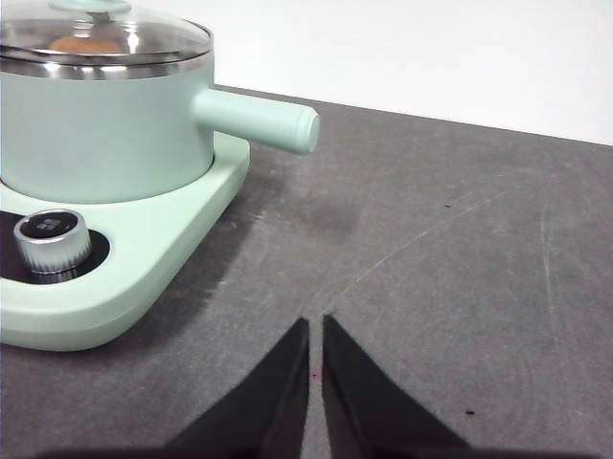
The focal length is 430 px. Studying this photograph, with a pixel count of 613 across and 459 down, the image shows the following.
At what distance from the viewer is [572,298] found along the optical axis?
1.118ft

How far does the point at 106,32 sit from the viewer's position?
26.5 centimetres

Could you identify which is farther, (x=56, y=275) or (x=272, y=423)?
(x=56, y=275)

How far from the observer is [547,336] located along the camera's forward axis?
30.3 centimetres

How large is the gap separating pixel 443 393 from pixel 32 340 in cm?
22.2

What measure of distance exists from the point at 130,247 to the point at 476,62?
0.587m

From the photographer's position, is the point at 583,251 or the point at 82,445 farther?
the point at 583,251

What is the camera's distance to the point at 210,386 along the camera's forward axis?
24.1cm

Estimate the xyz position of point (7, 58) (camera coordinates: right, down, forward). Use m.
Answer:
(-0.166, -0.092, 0.233)

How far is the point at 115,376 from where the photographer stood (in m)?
0.240

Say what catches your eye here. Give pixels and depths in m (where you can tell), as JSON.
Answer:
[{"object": "steamer", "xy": [101, 129], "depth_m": 0.257}, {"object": "orange-brown potato", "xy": [81, 44]}]

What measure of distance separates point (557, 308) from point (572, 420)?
0.102 metres

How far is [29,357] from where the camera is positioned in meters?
0.243

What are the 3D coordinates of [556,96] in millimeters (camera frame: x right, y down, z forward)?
(362, -198, 650)

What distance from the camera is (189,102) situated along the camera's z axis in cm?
28.3

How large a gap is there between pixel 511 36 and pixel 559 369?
517 mm

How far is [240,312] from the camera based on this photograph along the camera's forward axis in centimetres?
29.1

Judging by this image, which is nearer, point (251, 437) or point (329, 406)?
point (251, 437)
